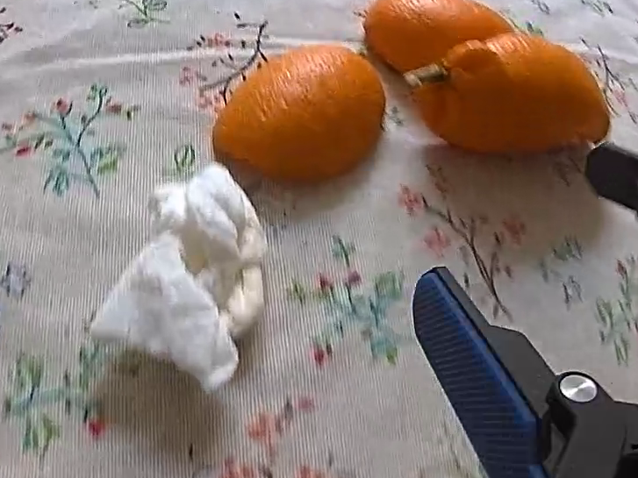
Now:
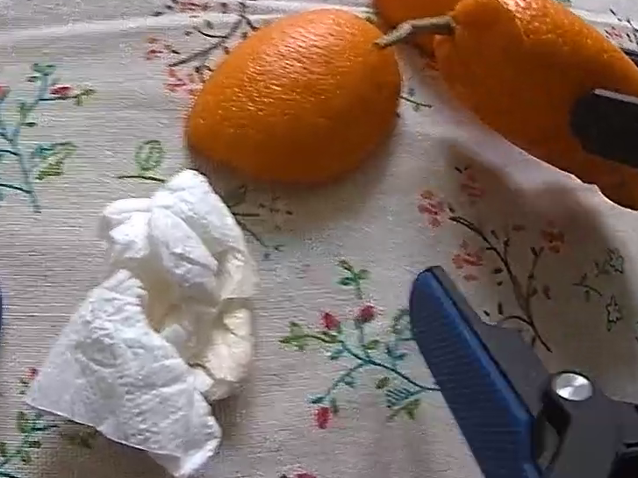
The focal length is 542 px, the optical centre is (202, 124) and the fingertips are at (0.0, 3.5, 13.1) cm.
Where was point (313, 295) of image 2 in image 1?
[311, 261]
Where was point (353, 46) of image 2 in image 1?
[344, 74]
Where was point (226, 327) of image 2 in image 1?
[244, 281]
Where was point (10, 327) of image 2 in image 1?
[75, 282]
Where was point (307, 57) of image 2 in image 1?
[308, 82]
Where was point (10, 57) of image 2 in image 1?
[72, 80]
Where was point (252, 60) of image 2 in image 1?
[264, 84]
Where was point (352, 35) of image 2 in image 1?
[344, 65]
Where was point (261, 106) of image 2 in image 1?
[272, 120]
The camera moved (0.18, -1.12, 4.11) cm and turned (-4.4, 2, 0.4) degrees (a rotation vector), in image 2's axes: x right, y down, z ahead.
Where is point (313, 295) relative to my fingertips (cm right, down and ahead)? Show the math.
Match in image 1: (311, 261)
Lens distortion: small
With the camera's turn undone = (311, 261) rotated by (4.4, -2, -0.4) degrees = (291, 216)
Shift in y = 216 − 295 = -79 px
Pixels from centre = 216 − 124 = 92 px
Depth = (focal length × move down − pixels from centre × move ahead) ÷ shift = (542 × (-1.12) − 92 × 4.11) ÷ (-79) = (-607.04 − 378.12) ÷ (-79) = -985.16 ÷ (-79) = 12.5 cm
Right of the camera ≈ 2.7 cm
Down from the camera ≈ 4.1 cm
From the fingertips = (right, down, depth) − fingertips = (2.7, 4.1, 12.5) − (0.0, 3.5, 13.1) = (2.7, 0.6, -0.6) cm
Would closing now pinch that exact spot? maybe
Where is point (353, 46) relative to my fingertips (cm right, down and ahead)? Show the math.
Match in image 1: (344, 74)
Lens distortion: small
With the camera's turn undone = (344, 74) rotated by (4.4, -2, -0.4) degrees = (325, 31)
Shift in x = 325 − 353 = -28 px
Pixels from centre = 325 − 202 = 123 px
Depth = (focal length × move right − pixels from centre × move ahead) ÷ shift = (542 × 0.18 − 123 × 4.11) ÷ (-28) = (97.56 − 505.53) ÷ (-28) = -407.97 ÷ (-28) = 14.6 cm
Right of the camera ≈ 4.2 cm
Down from the camera ≈ -2.2 cm
From the fingertips = (right, down, depth) − fingertips = (4.2, -2.2, 14.6) − (0.0, 3.5, 13.1) = (4.2, -5.7, 1.5) cm
Would closing now pinch that exact spot? no
